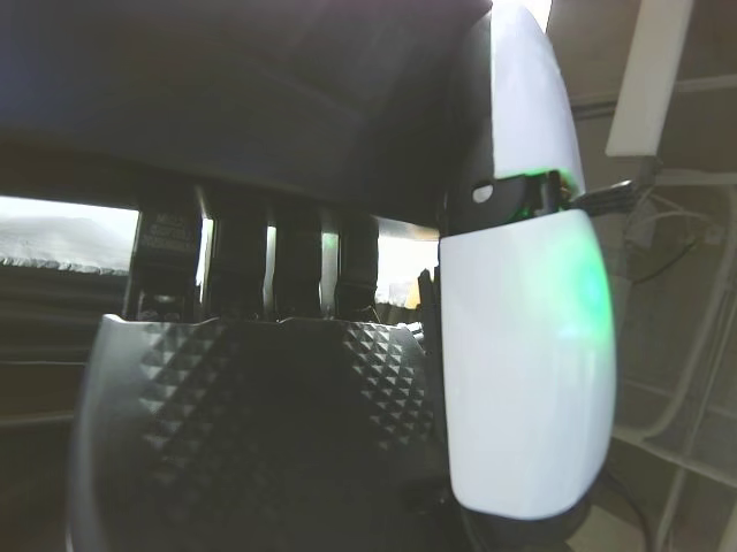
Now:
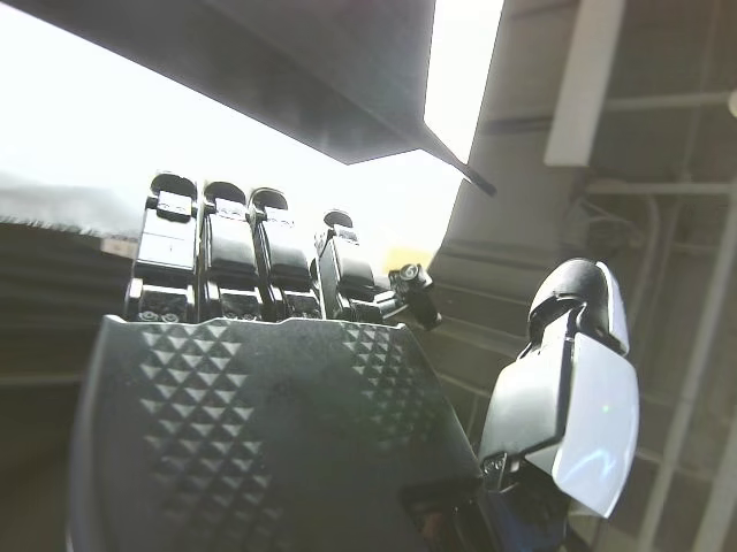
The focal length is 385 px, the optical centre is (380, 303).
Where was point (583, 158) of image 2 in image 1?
[651, 146]
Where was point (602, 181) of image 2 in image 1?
[673, 171]
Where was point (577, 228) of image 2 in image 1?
[643, 224]
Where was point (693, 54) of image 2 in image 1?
out of view
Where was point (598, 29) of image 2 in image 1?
[668, 0]
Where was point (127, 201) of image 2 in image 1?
[111, 230]
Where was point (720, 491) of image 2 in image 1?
out of view
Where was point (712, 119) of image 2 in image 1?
out of view
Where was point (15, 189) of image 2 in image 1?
out of view
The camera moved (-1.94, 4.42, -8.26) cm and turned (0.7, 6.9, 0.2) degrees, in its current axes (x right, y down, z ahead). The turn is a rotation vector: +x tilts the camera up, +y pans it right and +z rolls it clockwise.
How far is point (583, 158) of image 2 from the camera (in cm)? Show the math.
In image 1: (651, 146)
Lens distortion: too large to triangulate
Depth ~ 192.2 cm
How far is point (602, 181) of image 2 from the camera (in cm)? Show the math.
In image 1: (673, 171)
Lens distortion: too large to triangulate
Depth ~ 199.3 cm
